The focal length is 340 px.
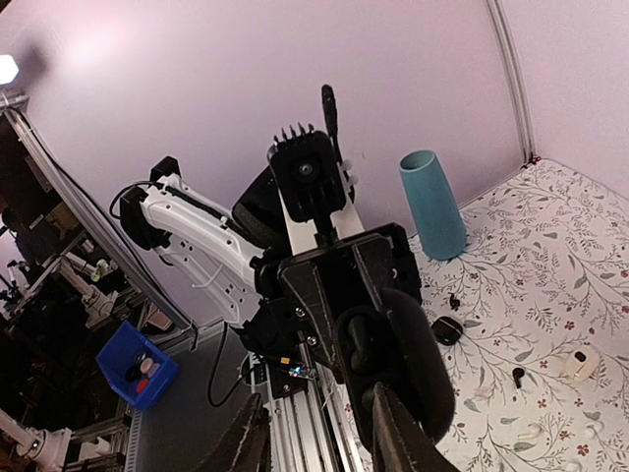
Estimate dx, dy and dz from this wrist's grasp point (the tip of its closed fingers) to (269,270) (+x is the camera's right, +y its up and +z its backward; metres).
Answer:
(-0.032, 0.028, -0.130)

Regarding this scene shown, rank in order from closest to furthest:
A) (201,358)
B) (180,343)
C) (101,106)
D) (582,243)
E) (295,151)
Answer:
(295,151), (582,243), (101,106), (201,358), (180,343)

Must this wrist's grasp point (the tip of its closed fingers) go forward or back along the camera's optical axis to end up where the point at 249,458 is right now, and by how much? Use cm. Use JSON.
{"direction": "back", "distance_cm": 2.6}

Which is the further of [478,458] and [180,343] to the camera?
[180,343]

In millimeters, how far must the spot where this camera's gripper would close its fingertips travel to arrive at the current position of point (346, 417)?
460

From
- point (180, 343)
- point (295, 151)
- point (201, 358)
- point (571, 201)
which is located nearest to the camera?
point (295, 151)

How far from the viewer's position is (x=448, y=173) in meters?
0.764

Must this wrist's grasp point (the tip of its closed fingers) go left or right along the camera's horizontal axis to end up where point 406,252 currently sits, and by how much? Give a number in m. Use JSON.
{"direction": "right", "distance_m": 0.059}

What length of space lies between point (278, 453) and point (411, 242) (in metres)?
0.518

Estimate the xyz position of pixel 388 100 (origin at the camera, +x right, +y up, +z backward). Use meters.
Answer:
(0.153, 0.280, -0.655)

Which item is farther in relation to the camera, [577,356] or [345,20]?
[345,20]

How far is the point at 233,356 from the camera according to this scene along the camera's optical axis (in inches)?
27.67

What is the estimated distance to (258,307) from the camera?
0.542 metres

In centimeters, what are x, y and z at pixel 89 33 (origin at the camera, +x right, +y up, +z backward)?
(-43.6, 38.7, -46.4)

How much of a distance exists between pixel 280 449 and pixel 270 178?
1.476ft

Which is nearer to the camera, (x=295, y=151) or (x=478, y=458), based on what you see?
(x=295, y=151)

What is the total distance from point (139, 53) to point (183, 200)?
0.368 meters

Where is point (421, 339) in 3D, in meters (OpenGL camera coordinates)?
(0.036, -0.036, -0.109)

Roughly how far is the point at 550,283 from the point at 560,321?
0.080 m

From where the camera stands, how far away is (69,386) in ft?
8.179

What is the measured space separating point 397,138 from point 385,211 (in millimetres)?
177

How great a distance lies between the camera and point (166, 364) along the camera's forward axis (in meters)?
0.702

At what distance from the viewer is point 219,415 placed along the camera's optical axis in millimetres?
586

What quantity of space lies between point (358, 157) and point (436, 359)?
636 mm

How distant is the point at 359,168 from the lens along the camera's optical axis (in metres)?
0.717

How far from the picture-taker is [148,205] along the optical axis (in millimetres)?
375

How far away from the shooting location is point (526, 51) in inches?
22.98
